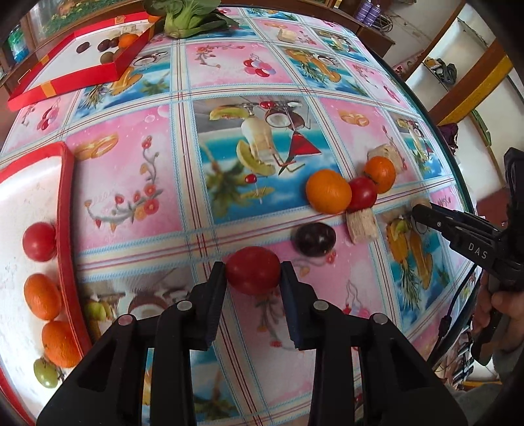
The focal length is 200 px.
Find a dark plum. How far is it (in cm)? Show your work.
Pixel: (313, 238)
Edges: (313, 222), (313, 257)
Size in the image = 257 - 222 = 35 px
True size ≈ 2.4 cm
Distance = focal length × true size / size in the image = 200 × 2.4 / 35 = 13.7 cm
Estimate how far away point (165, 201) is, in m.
0.136
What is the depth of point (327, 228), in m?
0.128
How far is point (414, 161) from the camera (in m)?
0.216
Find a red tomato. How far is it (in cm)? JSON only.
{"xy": [252, 265], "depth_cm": 10.6}
